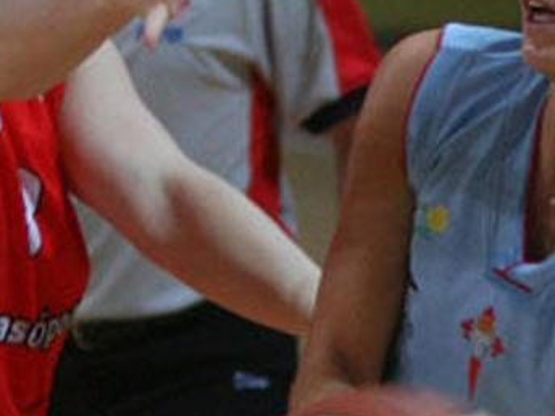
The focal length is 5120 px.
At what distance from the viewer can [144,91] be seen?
8.68 metres

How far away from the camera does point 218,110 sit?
8704mm

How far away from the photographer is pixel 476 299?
18.5 feet

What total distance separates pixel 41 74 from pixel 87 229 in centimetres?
335

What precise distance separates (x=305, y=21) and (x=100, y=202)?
2.29 meters

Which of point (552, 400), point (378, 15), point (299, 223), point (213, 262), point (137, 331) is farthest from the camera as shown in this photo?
point (378, 15)

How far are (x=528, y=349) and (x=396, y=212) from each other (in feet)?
1.06

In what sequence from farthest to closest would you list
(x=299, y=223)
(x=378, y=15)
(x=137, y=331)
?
(x=378, y=15) → (x=299, y=223) → (x=137, y=331)

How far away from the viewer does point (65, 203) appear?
6.28 m

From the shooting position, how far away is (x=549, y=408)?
18.2 feet

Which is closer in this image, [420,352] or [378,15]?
[420,352]

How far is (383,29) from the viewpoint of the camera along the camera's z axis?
3069 centimetres

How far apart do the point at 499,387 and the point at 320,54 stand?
3215 mm

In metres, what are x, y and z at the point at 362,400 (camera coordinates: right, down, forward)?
(0.08, 0.19, 5.04)

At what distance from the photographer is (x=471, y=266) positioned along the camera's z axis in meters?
5.66

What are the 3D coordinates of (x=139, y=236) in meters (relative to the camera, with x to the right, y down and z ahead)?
(-0.18, 0.04, 6.57)

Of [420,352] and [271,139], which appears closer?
[420,352]

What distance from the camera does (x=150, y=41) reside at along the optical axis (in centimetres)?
511

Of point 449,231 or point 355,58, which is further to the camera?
point 355,58

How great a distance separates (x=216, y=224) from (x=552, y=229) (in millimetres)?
970

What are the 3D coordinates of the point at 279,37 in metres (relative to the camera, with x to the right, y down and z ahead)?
(0.00, -0.29, 8.72)

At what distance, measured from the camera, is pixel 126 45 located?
8.68 m

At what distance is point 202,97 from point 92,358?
559 millimetres
